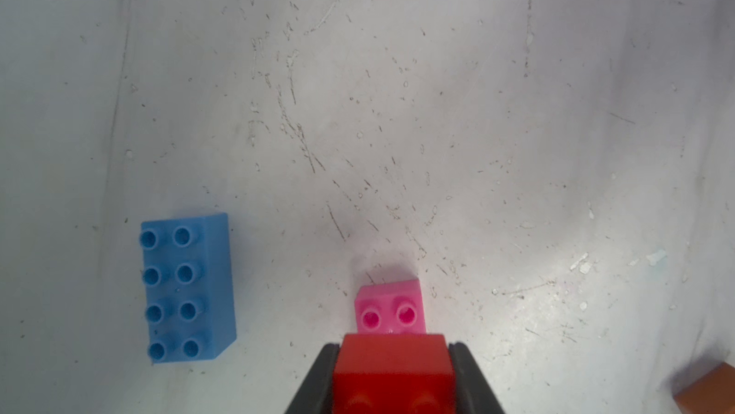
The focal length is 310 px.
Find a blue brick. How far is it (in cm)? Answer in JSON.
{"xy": [186, 289], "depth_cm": 14.6}
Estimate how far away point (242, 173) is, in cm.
16.4
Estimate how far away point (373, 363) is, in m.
0.09
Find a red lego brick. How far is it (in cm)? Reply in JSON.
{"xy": [392, 392], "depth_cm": 8.0}
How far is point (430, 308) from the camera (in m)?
0.16
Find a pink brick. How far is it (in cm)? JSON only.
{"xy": [390, 307], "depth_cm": 14.4}
